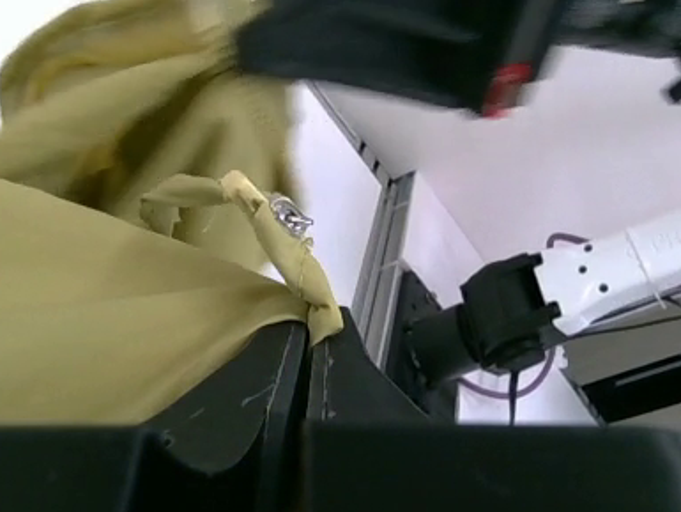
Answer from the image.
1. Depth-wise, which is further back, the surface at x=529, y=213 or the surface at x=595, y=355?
The surface at x=595, y=355
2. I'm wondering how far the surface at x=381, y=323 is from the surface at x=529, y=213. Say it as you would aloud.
Thirty-four centimetres
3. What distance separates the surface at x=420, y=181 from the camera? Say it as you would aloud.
Eighty-six centimetres
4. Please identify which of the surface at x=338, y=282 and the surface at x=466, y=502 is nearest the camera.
The surface at x=466, y=502
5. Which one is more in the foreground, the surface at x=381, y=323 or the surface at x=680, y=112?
The surface at x=381, y=323
